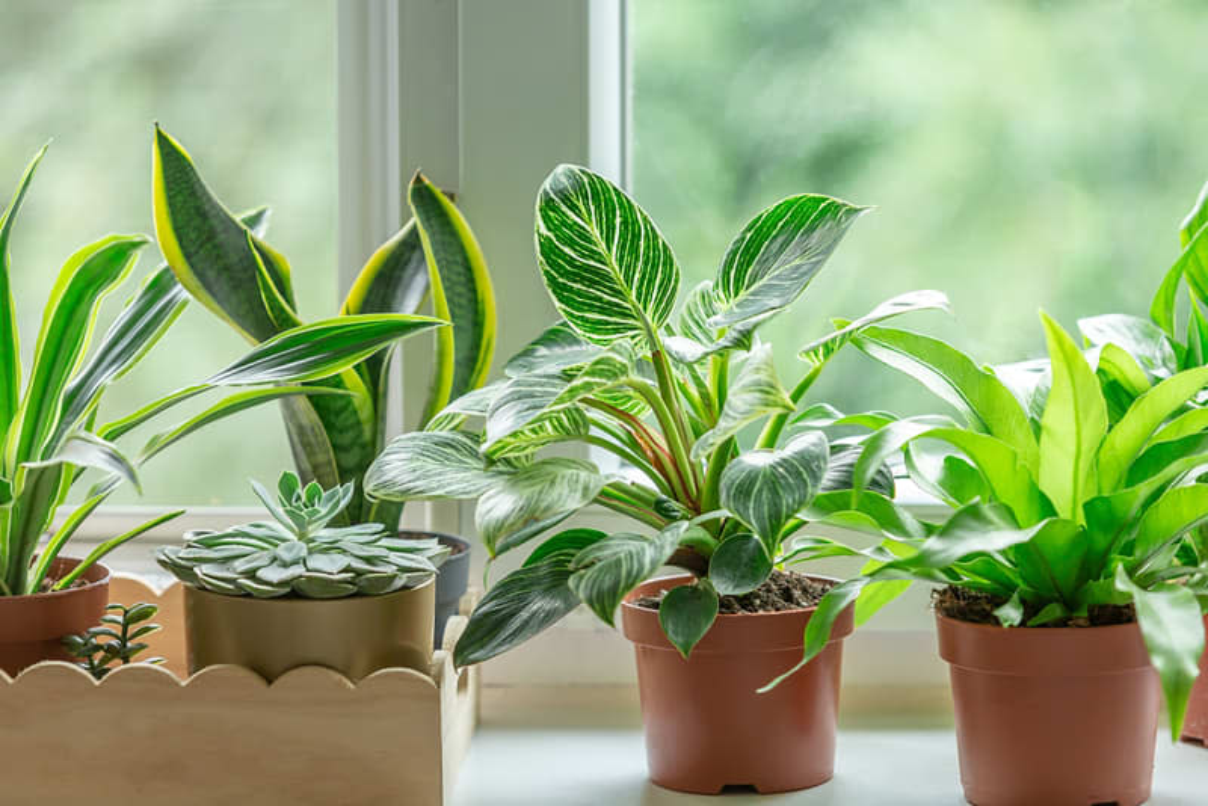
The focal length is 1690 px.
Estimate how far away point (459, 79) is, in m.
1.117
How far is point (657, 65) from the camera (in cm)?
118.1
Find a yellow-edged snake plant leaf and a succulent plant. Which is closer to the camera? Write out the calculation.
Yellow-edged snake plant leaf: at (453, 296), depth ≈ 101.0 cm
Succulent plant: at (301, 550), depth ≈ 86.8 cm
Compare the depths: 86.8 < 101.0
Closer: succulent plant
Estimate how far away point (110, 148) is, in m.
1.209
